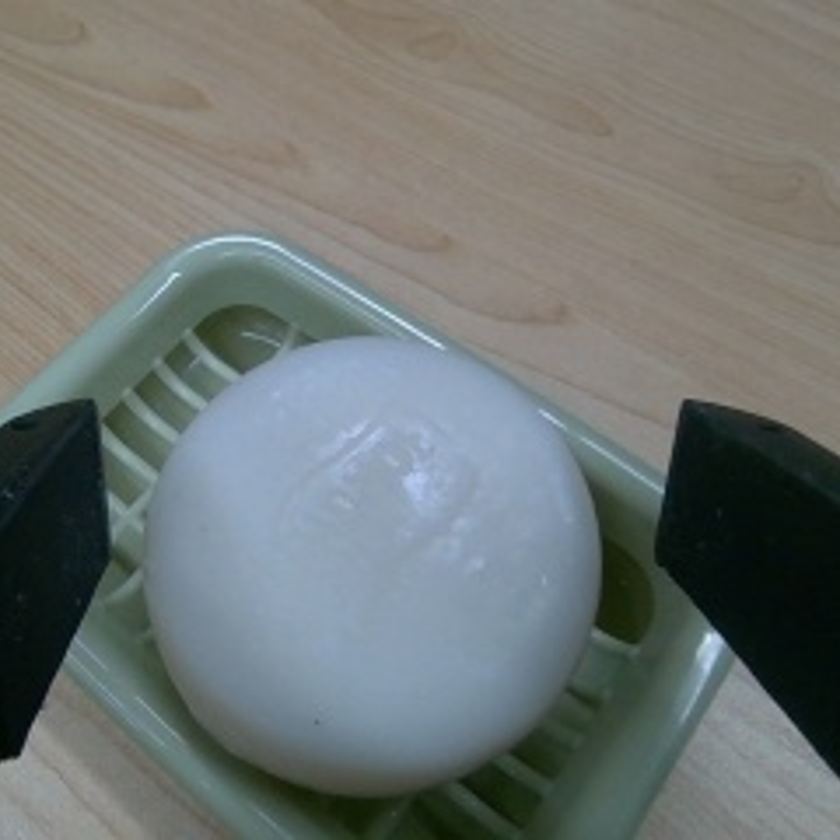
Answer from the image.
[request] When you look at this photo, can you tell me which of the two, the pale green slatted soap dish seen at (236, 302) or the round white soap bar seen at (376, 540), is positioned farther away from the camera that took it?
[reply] The pale green slatted soap dish.
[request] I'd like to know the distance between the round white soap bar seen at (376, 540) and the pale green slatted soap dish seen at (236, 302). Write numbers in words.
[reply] Seven centimetres.
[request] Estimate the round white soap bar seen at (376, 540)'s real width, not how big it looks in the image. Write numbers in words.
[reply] Six centimetres.
